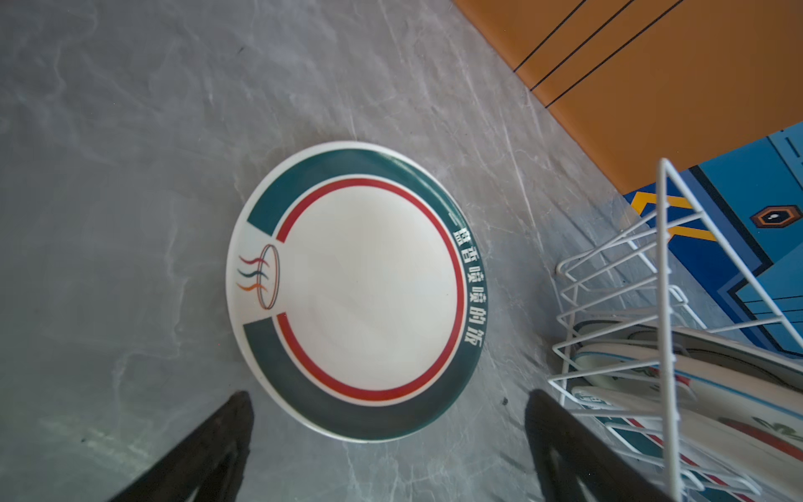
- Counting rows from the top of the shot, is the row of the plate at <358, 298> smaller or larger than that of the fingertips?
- smaller
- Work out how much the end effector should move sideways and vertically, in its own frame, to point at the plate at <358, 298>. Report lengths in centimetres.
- 2.0 cm to the left; 2.5 cm down
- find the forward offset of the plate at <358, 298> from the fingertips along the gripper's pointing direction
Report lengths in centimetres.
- 9.1 cm
